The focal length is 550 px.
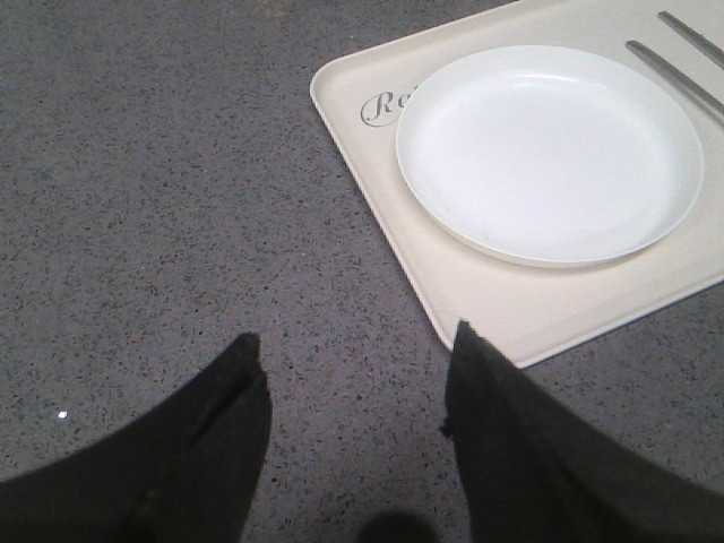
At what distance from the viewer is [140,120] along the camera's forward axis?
16.21 inches

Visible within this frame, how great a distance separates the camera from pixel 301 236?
13.46 inches

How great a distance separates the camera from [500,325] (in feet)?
0.98

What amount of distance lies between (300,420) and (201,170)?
189 millimetres

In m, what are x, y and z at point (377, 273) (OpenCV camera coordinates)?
(0.008, 0.016, 0.324)

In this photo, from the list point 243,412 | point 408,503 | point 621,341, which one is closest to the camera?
point 243,412

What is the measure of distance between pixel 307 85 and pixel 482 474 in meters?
0.37

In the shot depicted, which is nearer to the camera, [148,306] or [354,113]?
[148,306]

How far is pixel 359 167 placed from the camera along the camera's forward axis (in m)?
0.37

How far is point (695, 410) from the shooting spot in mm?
268

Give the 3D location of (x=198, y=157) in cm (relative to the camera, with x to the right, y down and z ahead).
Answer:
(-11.4, -6.1, 38.6)

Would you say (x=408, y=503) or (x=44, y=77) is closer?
(x=408, y=503)

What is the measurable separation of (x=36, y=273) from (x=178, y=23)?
0.25m

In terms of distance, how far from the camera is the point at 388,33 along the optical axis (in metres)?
0.45

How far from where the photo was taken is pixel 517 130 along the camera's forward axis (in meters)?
0.37

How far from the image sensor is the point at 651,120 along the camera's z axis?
1.195 feet

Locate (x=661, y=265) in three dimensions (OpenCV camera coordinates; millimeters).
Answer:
(167, 11, 313)

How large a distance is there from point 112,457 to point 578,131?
36.1 cm

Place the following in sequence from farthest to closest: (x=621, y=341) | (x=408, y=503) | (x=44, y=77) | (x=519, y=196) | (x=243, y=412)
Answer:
(x=44, y=77), (x=519, y=196), (x=621, y=341), (x=408, y=503), (x=243, y=412)

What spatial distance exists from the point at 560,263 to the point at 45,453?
28.2cm

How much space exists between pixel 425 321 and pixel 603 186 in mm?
144

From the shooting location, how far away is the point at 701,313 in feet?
0.97

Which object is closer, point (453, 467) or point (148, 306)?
point (453, 467)
